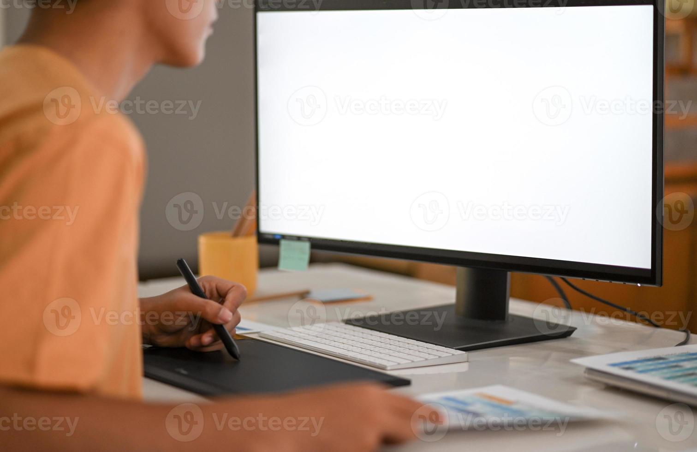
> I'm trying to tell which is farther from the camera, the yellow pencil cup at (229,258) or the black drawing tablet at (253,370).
The yellow pencil cup
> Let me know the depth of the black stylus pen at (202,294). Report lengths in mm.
Approx. 1238 mm
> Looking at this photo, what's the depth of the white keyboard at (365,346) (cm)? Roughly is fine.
Approx. 121 cm
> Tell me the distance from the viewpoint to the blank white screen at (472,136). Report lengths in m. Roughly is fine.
Approx. 1.27 m
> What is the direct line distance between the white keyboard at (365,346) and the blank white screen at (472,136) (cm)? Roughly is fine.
Approx. 25 cm
